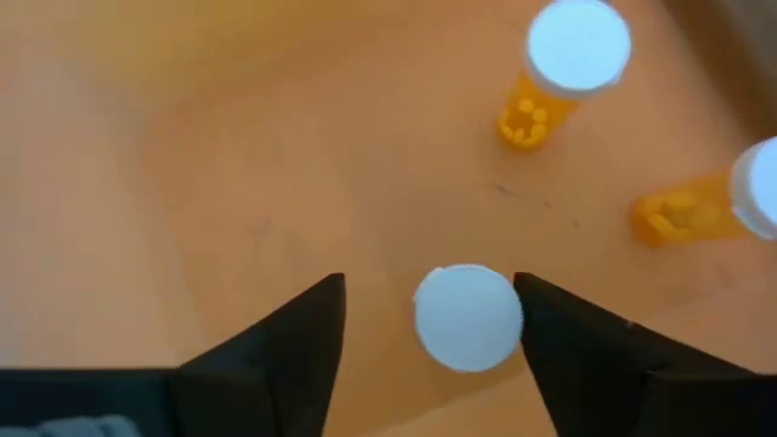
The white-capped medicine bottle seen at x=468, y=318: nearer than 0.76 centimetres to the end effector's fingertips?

nope

